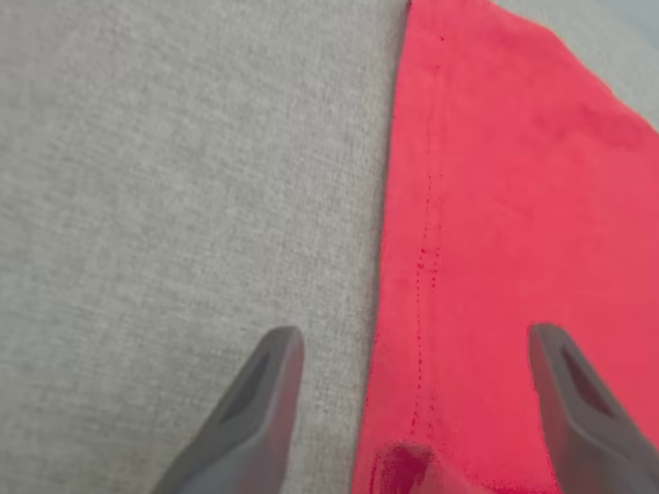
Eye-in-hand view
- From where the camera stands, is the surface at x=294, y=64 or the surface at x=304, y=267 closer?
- Going with the surface at x=304, y=267.
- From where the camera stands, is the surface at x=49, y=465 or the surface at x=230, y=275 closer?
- Going with the surface at x=49, y=465.
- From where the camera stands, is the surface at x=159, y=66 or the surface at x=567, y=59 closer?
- Going with the surface at x=159, y=66.
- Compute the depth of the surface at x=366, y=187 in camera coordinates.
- It's 15.8 cm away.
